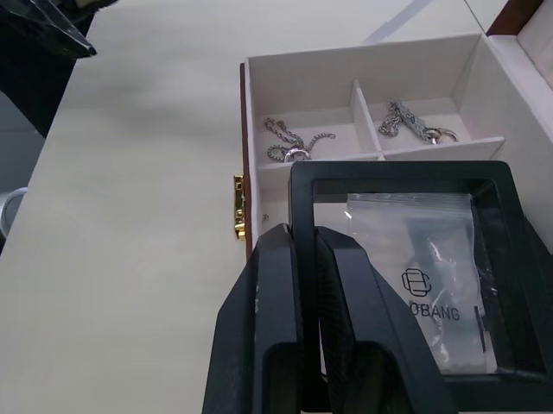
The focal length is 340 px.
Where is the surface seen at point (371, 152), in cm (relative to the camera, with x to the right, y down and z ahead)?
(6.4, -3.7, 22.5)

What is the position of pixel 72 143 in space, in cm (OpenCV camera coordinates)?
(-16.6, -5.3, 27.4)

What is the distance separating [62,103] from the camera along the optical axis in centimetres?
30.0

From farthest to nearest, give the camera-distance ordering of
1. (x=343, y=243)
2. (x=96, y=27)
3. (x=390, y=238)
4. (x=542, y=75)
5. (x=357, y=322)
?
(x=96, y=27) > (x=542, y=75) > (x=390, y=238) > (x=343, y=243) > (x=357, y=322)

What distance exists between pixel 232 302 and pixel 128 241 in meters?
0.18

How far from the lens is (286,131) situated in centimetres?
25.4

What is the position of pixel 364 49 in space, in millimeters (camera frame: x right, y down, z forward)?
(60, -105, 222)

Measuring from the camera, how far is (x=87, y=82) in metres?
0.31

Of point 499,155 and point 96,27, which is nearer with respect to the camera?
point 499,155

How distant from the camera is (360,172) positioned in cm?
10.7

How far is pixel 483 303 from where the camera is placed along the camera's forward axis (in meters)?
0.10

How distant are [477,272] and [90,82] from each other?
0.34 metres

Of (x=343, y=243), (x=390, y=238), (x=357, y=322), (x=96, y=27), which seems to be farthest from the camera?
(x=96, y=27)

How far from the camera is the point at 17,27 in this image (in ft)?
0.51

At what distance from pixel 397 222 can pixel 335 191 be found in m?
0.02

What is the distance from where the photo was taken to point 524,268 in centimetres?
9.4

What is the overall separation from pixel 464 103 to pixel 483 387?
0.22 metres

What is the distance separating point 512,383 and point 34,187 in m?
0.30

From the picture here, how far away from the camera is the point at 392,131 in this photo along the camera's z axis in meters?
0.25

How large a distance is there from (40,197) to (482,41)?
33.0cm

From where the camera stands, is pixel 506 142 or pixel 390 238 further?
pixel 506 142

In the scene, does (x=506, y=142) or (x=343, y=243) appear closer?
(x=343, y=243)

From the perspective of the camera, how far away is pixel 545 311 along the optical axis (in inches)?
3.53
